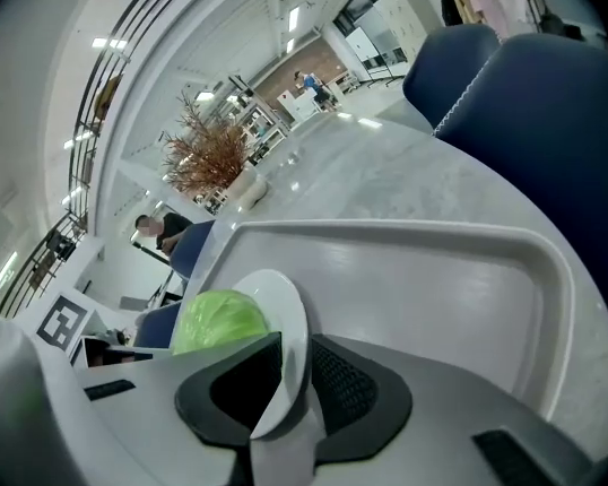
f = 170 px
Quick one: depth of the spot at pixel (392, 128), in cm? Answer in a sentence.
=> In camera coordinates, the spot at pixel (392, 128) has a depth of 22.9 cm.
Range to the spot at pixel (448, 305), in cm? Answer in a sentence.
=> The spot at pixel (448, 305) sits 7.0 cm from the camera.
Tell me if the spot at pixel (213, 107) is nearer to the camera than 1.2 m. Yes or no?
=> No
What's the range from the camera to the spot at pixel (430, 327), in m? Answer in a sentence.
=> The camera sees the spot at pixel (430, 327) at a depth of 0.070 m.
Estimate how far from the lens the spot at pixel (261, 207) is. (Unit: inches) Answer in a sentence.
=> The camera sees the spot at pixel (261, 207) at a depth of 15.7 in.
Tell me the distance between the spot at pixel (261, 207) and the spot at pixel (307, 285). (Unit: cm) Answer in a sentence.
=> The actual distance between the spot at pixel (261, 207) and the spot at pixel (307, 285) is close to 30.0 cm.
